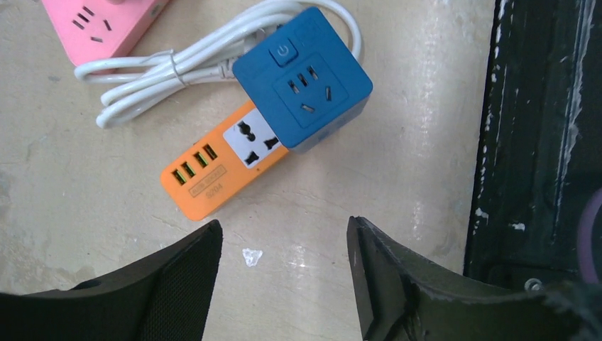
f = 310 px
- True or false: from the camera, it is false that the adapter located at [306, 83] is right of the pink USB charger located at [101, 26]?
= false
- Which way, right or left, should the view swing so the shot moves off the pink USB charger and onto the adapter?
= right
